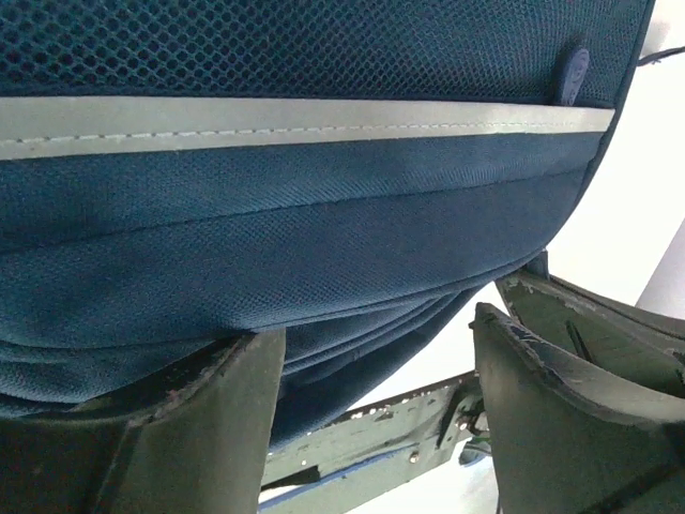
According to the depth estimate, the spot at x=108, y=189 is 91 millimetres from the camera.
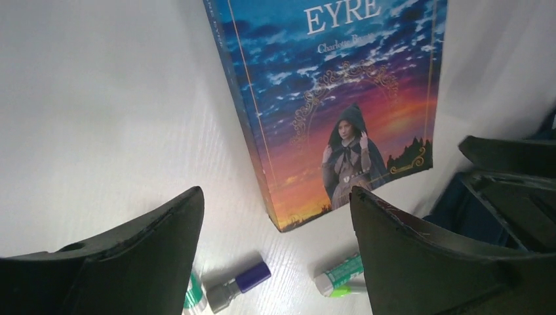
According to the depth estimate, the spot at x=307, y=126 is 183 millimetres from the camera.
